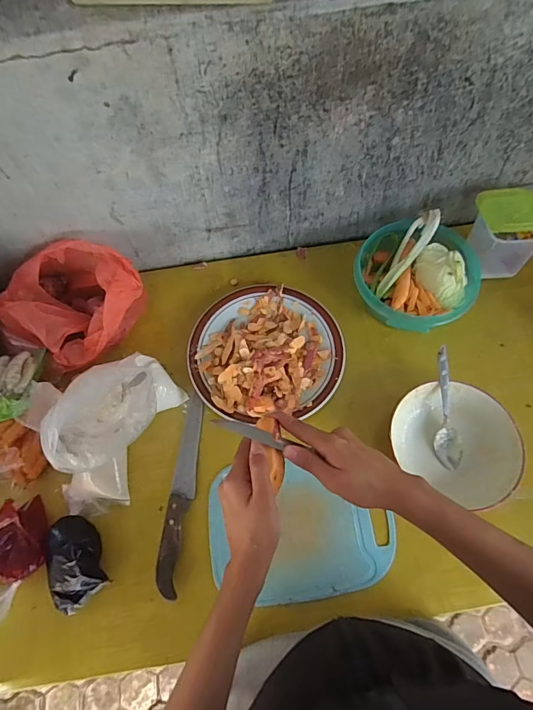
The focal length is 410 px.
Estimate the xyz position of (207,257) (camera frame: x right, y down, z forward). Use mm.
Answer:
(-111, -182, 773)

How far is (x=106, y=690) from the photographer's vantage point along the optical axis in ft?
3.677

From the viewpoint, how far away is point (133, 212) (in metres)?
0.647

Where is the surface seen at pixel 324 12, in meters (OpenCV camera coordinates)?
(0.063, -0.370, 0.445)

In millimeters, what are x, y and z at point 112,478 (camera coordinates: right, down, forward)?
(-215, 174, 578)

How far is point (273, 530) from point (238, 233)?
0.531 m

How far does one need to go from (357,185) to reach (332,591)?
1.993ft

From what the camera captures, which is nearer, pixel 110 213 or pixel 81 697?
pixel 110 213

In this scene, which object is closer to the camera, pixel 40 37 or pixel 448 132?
pixel 40 37

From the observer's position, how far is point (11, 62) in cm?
43.0

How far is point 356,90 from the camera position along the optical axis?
531 mm

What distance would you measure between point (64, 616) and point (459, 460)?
564mm

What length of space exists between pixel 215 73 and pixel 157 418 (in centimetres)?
46.7

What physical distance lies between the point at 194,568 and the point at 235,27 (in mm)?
647

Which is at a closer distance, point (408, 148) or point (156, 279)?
point (408, 148)

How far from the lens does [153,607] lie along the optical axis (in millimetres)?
531

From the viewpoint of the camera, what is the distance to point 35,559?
0.536 metres

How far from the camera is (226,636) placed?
13.42 inches

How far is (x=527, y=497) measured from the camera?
1.907ft

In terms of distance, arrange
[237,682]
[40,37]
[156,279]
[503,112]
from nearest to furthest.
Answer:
[40,37]
[237,682]
[503,112]
[156,279]

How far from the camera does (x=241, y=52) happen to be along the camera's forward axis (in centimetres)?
46.4

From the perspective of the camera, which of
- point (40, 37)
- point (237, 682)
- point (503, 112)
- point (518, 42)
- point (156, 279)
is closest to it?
point (40, 37)

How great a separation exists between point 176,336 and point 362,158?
0.410 metres
